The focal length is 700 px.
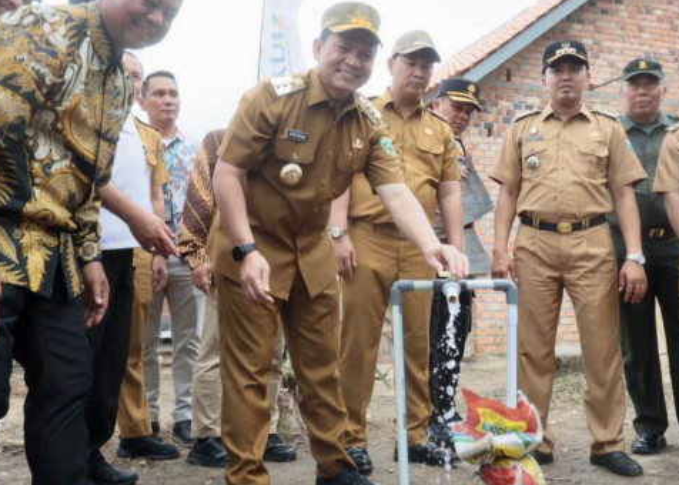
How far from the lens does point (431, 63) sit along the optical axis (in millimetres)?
4143

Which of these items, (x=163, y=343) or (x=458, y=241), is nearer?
(x=458, y=241)

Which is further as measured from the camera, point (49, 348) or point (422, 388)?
point (422, 388)

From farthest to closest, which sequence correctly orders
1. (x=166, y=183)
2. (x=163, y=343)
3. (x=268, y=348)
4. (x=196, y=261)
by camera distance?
(x=163, y=343)
(x=166, y=183)
(x=196, y=261)
(x=268, y=348)

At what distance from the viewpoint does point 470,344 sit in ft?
28.0

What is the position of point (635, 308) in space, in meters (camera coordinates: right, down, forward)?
(1.85, 0.41, 4.36)

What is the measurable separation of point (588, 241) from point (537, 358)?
0.73m

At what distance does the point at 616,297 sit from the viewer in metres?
3.95

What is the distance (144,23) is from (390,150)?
4.30 ft

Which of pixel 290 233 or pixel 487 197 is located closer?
pixel 290 233

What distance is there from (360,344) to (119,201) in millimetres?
1564

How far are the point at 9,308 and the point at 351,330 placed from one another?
2.05 metres

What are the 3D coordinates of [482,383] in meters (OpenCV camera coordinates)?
(1.51, 1.47, 7.40)

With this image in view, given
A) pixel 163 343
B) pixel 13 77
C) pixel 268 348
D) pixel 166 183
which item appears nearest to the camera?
pixel 13 77

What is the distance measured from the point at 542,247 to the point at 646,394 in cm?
120

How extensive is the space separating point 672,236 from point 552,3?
5661 millimetres

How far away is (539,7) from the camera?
9.63m

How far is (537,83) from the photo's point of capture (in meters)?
9.21

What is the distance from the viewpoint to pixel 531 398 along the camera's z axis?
401 centimetres

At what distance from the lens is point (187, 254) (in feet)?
13.2

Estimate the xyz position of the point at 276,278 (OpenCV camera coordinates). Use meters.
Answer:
(-0.27, 0.15, 2.99)

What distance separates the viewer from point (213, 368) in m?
4.16

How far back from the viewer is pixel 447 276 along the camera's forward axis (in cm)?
226
